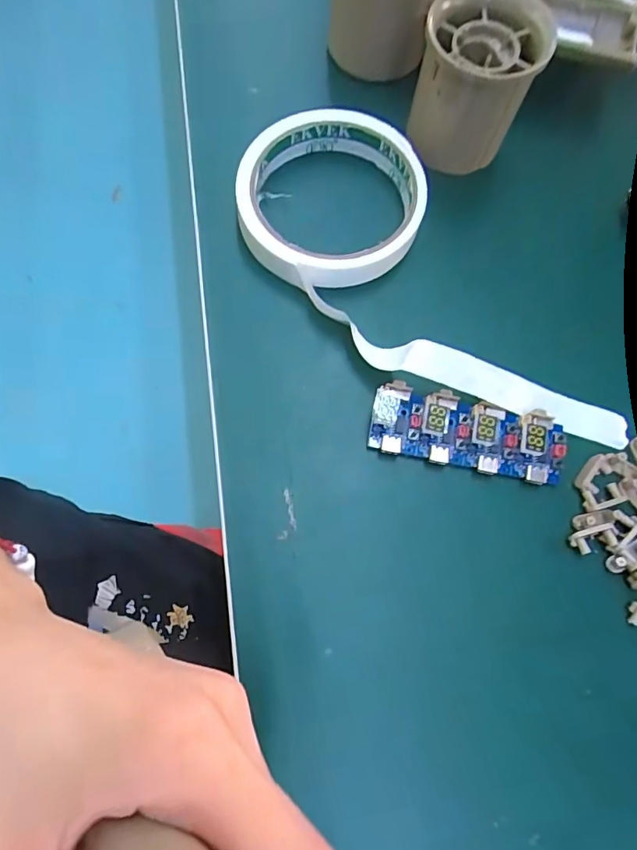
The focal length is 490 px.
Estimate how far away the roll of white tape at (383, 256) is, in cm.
23.1
